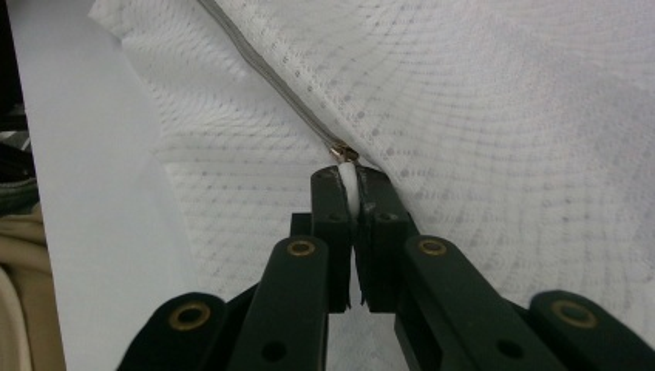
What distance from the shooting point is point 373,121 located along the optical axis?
0.350 ft

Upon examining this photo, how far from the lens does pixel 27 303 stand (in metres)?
0.235

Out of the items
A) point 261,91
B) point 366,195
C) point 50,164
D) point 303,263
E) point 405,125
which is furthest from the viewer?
point 50,164

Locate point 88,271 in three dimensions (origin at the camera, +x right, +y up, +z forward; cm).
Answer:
(-11.7, -4.2, 16.4)

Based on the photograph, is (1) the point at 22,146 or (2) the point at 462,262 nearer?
(2) the point at 462,262

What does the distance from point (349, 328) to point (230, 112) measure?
0.373 feet

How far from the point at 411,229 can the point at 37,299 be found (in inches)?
10.98

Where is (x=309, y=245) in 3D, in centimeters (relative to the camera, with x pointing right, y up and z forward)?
(-0.4, -1.3, 7.3)

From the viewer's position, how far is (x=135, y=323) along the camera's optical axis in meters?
0.146

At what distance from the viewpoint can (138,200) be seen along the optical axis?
0.552ft

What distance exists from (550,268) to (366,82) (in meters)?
0.088

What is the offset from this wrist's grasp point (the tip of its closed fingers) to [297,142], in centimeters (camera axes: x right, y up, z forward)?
(-2.0, 2.5, 2.1)

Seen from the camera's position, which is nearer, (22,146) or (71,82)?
(71,82)

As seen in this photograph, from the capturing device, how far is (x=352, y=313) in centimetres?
10.1

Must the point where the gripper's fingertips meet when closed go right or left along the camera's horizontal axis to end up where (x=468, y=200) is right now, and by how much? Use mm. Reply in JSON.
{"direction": "right", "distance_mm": 36}

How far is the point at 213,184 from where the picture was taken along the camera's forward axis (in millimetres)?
153

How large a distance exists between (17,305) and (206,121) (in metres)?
0.205

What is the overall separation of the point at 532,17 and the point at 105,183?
0.706 ft

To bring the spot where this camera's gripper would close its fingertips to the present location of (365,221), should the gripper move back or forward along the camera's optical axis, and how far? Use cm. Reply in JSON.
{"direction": "back", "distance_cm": 3.1}

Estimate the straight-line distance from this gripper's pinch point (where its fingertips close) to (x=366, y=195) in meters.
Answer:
0.025

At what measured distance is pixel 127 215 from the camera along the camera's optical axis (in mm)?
167

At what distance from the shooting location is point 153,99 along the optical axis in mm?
189

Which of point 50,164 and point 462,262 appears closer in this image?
point 462,262

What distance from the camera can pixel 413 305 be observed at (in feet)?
0.232

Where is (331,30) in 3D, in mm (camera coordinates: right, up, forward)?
(2, 65, 138)

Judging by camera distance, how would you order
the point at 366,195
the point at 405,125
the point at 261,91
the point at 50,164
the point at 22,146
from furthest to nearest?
the point at 22,146 > the point at 50,164 > the point at 261,91 > the point at 405,125 > the point at 366,195

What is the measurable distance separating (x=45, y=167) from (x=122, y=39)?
0.306 ft
